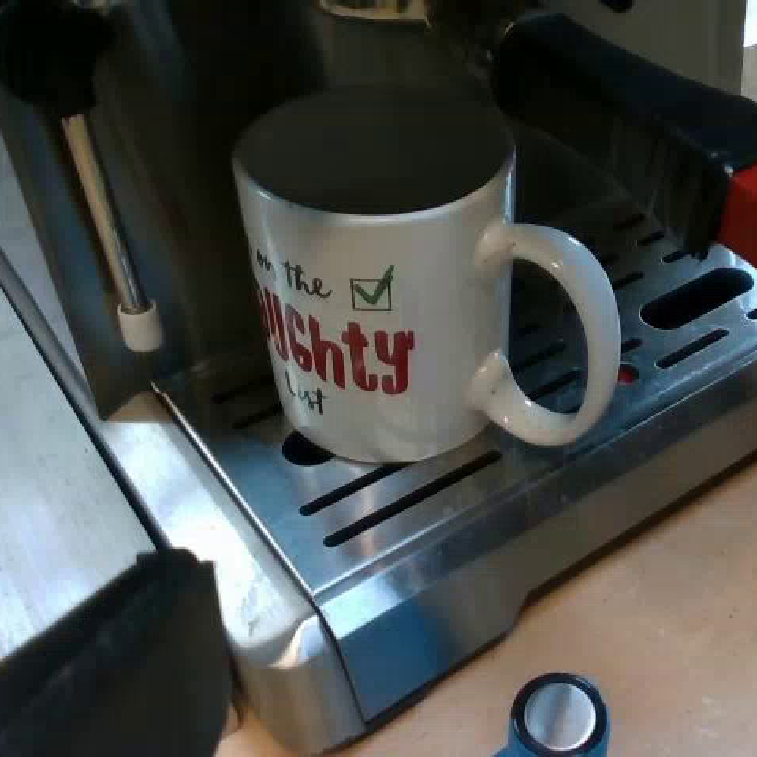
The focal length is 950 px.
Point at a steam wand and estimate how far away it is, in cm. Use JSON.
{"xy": [106, 205], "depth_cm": 28.4}
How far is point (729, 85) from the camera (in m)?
0.450
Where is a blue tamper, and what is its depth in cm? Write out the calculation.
Position in the image: (559, 718)
Opposite edges: (510, 715), (606, 715)
Span in the image = 606 - 510 = 96 px
Real span ≈ 2.4 cm
Depth = focal length × real span / span in the image = 950 × 2.4 / 96 = 23.8 cm
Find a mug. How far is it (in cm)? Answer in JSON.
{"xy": [382, 300], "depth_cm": 26.8}
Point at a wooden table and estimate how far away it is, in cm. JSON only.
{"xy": [753, 552], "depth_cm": 36.3}
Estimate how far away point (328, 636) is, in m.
0.272
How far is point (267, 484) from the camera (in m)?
0.306
